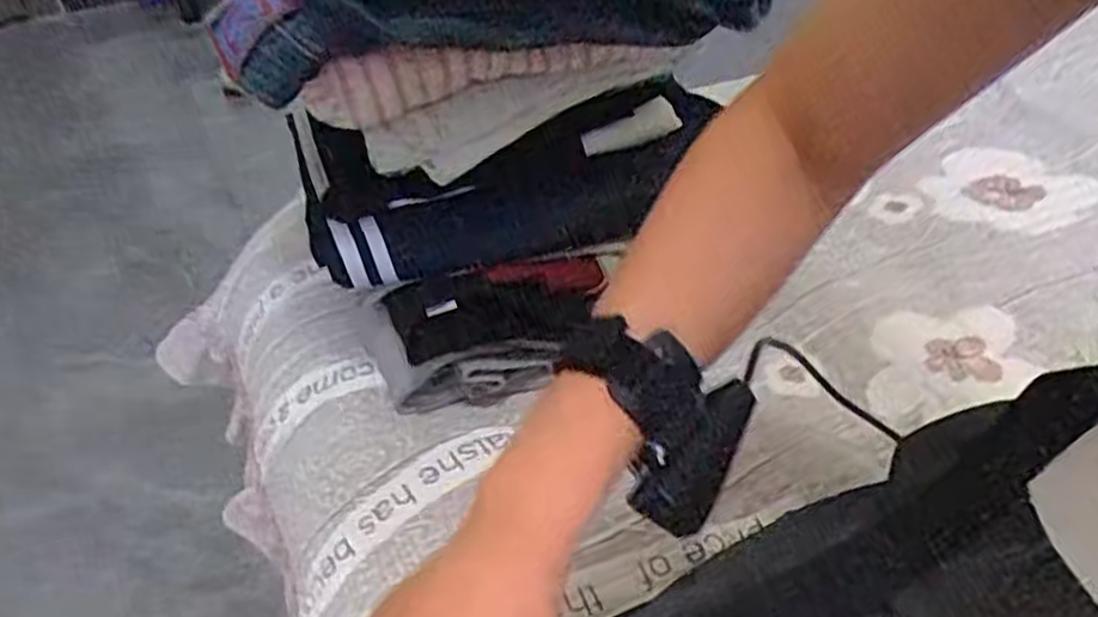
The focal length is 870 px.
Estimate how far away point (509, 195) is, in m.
0.617
